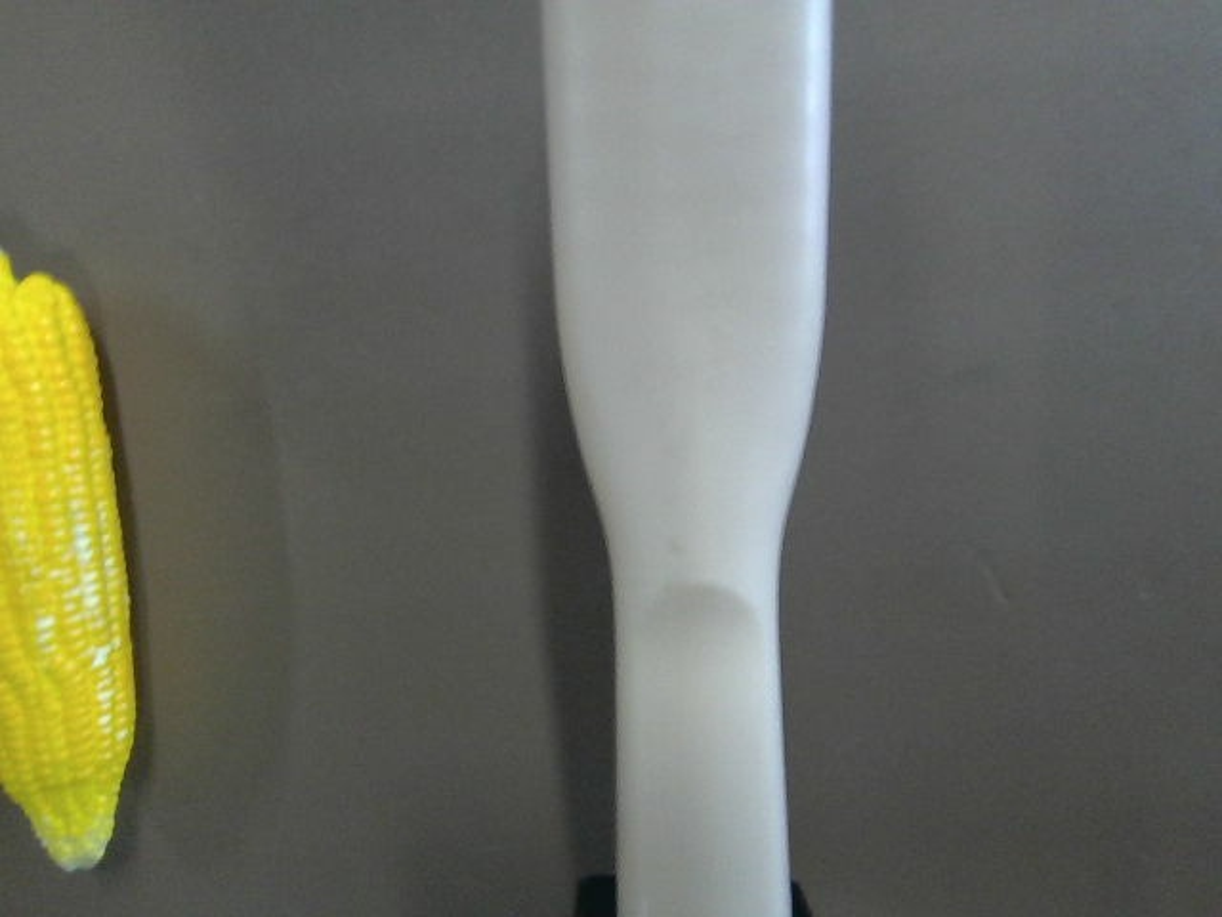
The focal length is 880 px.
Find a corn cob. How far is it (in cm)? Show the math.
Pixel: (65, 640)
Edge pixels: (66, 289), (66, 868)
Size in the image = 868 - 289 = 579 px
Real size: about 18.1 cm
Distance = focal length * real size / size in the image = 880 * 18.1 / 579 = 27.5 cm
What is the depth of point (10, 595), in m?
0.252
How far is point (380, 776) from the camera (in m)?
0.298
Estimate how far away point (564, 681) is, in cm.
29.0
